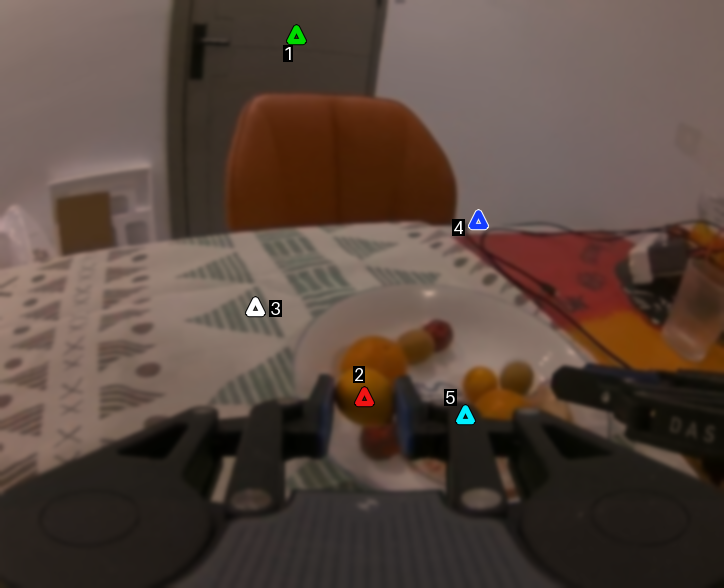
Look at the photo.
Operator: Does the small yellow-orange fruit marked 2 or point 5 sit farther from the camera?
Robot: small yellow-orange fruit marked 2
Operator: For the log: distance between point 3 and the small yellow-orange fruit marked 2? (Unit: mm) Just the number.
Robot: 217
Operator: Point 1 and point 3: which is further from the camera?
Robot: point 1
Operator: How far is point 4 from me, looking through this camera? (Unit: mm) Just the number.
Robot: 1196
